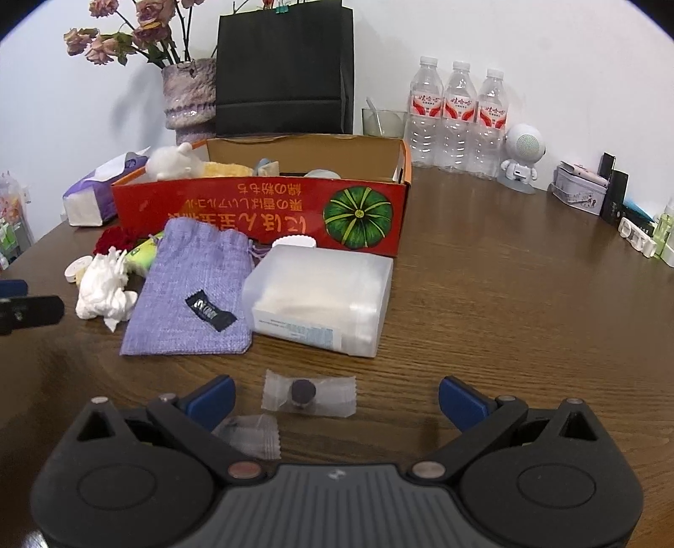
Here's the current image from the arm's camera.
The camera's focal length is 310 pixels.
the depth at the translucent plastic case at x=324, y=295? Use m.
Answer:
Depth: 0.178 m.
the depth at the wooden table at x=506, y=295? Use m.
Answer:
Depth: 0.244 m.
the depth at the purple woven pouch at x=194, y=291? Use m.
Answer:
Depth: 0.225 m.
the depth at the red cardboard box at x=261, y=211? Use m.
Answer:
Depth: 0.271 m.
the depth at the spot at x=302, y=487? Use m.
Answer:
Depth: 0.051 m.
